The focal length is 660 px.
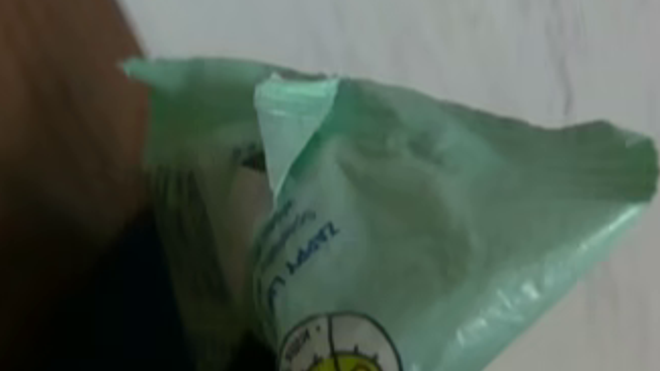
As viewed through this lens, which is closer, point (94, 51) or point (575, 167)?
point (575, 167)

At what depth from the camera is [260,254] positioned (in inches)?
3.31

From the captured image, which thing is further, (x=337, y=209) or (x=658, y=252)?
(x=658, y=252)

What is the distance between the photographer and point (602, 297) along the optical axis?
26.5cm

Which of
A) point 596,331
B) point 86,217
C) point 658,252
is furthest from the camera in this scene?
point 596,331

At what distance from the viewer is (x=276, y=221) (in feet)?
0.276

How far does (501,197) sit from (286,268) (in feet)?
0.091

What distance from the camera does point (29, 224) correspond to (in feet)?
0.563

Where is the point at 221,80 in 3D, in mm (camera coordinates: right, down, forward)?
(-17, -17, 102)

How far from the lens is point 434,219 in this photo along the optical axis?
0.079m

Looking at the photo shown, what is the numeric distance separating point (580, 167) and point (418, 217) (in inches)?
0.90

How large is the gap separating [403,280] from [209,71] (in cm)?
4.9

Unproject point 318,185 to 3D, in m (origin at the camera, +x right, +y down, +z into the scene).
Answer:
(-0.001, 0.000, 0.085)

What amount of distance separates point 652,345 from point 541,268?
0.765 feet

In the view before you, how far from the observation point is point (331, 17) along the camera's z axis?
20.9 centimetres

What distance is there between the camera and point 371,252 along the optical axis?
78 mm

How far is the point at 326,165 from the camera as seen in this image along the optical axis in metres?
0.086

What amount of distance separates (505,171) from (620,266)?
193 mm

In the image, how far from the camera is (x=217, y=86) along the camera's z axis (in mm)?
102

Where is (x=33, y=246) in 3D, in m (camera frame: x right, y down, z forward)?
(-0.078, 0.016, 0.173)

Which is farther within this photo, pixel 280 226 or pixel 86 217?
pixel 86 217

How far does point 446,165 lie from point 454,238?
11 millimetres

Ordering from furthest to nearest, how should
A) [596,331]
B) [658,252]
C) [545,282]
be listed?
[596,331] → [658,252] → [545,282]
